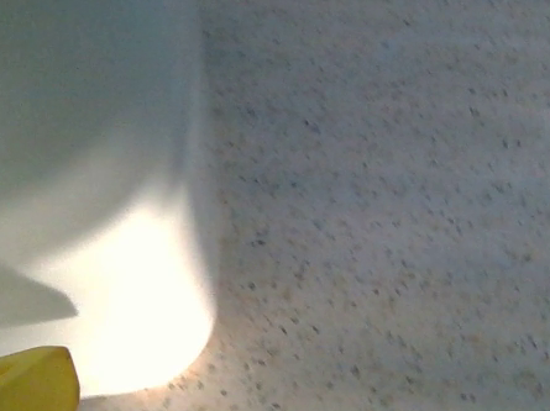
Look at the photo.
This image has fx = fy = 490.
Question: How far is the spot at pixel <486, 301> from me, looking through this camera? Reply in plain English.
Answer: About 18.6 cm from the camera.

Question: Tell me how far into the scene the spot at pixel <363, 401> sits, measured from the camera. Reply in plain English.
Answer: Close to 16.8 cm.

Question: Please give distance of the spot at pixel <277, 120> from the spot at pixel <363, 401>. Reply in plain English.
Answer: Somewhere around 14.0 cm.

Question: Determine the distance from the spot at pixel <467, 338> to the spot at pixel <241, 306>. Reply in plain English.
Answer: They're about 8.7 cm apart.

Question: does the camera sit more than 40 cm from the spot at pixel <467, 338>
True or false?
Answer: False

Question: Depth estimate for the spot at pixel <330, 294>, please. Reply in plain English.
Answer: About 19.1 cm.

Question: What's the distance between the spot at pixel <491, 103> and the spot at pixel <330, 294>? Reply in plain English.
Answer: Looks like 14.1 cm.

